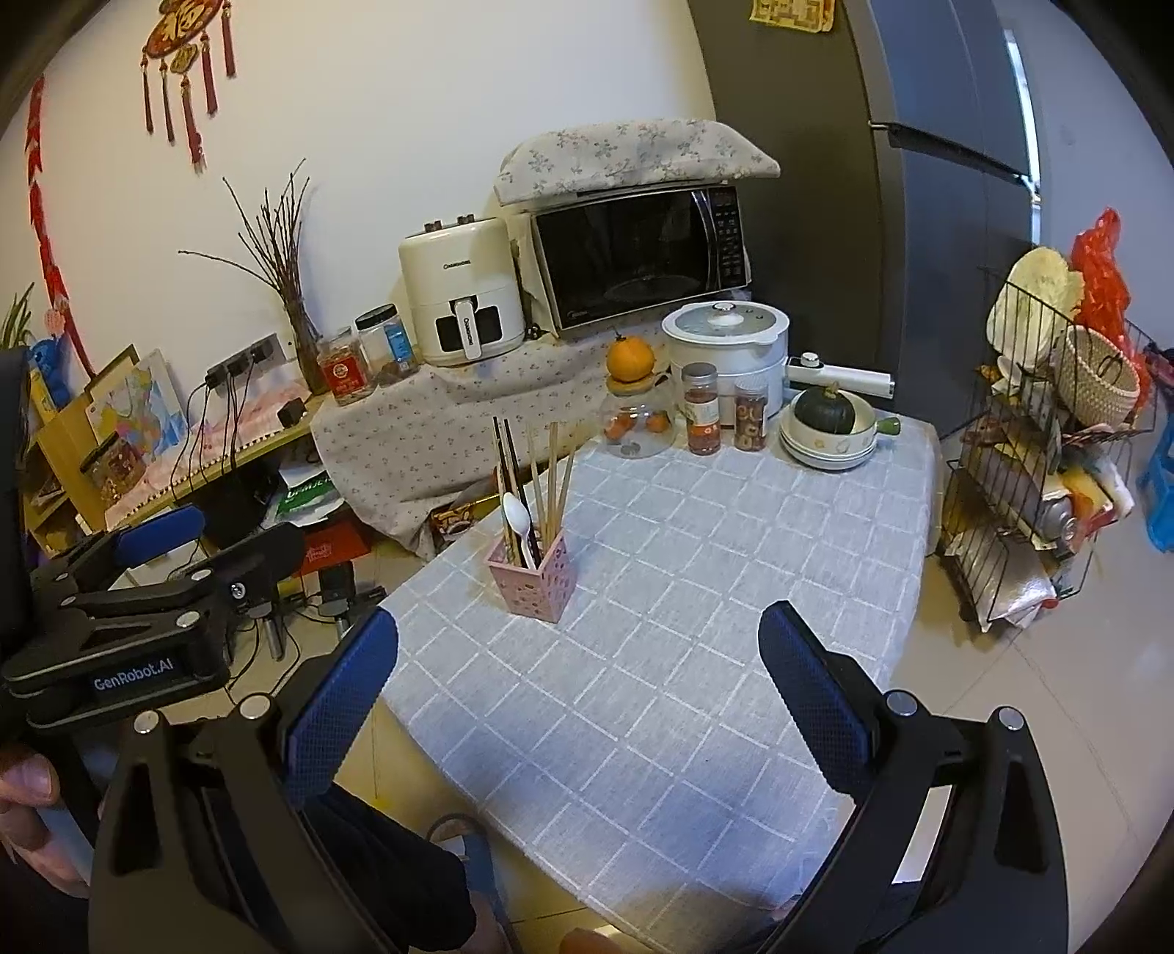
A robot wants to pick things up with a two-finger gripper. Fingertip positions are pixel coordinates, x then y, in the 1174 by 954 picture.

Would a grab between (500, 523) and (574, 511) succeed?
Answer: Yes

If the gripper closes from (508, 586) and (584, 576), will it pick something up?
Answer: No

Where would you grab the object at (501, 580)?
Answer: [[500, 524], [569, 498]]

